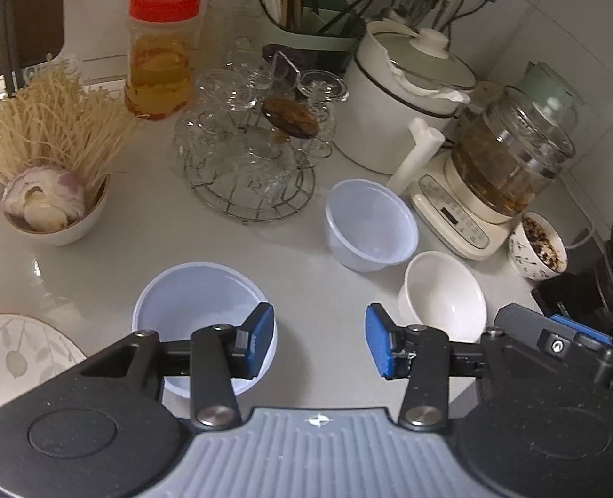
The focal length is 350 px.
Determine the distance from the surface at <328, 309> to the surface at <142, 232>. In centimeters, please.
Going straight from the surface at <328, 309> to the surface at <142, 232> covers 21.4cm.
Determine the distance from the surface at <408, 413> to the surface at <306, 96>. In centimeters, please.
Going straight from the surface at <408, 413> to the surface at <306, 96> covers 35.8cm.
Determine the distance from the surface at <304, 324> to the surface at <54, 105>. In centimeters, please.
Going straight from the surface at <304, 324> to the surface at <54, 105> covers 33.2cm.
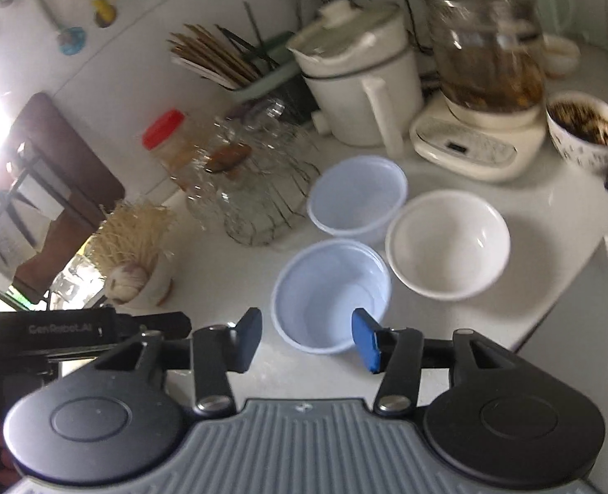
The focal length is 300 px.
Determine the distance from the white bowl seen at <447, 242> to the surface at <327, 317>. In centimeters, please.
Going straight from the white bowl seen at <447, 242> to the surface at <327, 317> covers 15.3cm.
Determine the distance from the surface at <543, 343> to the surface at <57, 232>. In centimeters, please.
Going straight from the surface at <543, 343> to the surface at <57, 232> covers 73.5cm.
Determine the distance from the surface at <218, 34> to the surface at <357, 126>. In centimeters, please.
Going straight from the surface at <218, 34> to the surface at <357, 126> covers 30.5cm.
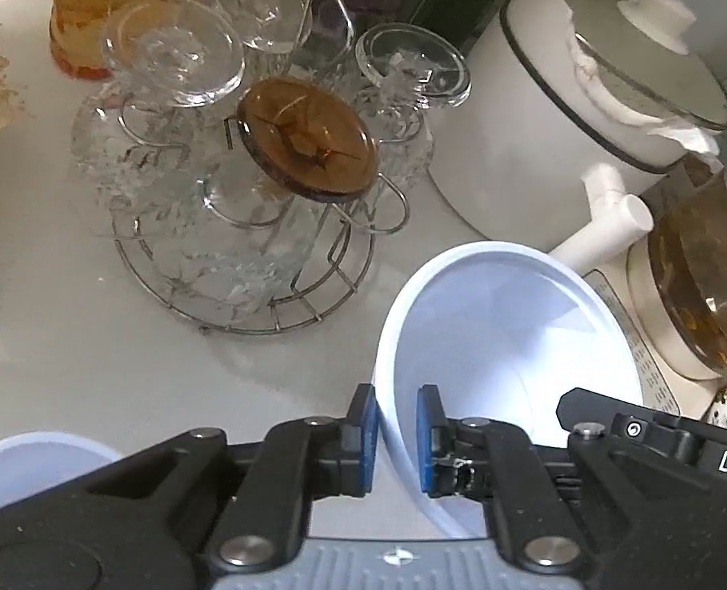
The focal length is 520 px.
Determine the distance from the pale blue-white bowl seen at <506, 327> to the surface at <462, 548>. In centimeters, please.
Going straight from the pale blue-white bowl seen at <506, 327> to the surface at <462, 548> covers 15.7cm.
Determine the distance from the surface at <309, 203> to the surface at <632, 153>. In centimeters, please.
Going straight from the surface at <309, 203> to the surface at <632, 153> covers 20.4cm.
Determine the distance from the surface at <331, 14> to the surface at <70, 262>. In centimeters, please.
Going straight from the surface at <331, 14> to the surface at <70, 262> covers 19.5cm.
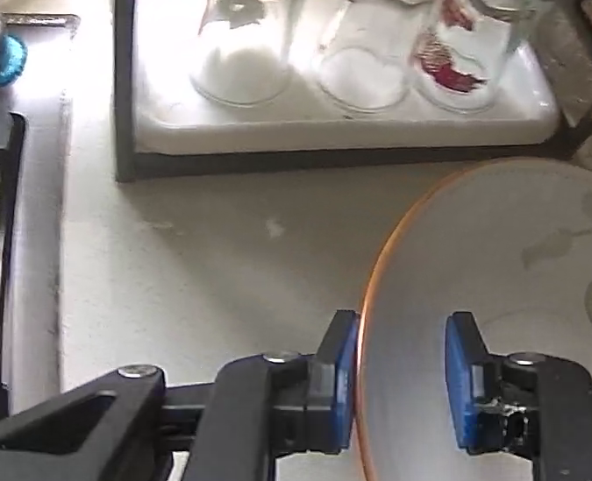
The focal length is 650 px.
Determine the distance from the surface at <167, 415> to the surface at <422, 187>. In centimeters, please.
Going straight from the surface at <167, 415> to the surface at <422, 187> covers 30.5cm.
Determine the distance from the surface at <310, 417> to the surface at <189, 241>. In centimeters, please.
Going straight from the surface at <310, 417> to the surface at <189, 241> covers 24.2cm.
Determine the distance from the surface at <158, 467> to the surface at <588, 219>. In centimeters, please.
Going straight from the surface at <158, 467> to the surface at <588, 219> covers 17.3cm.
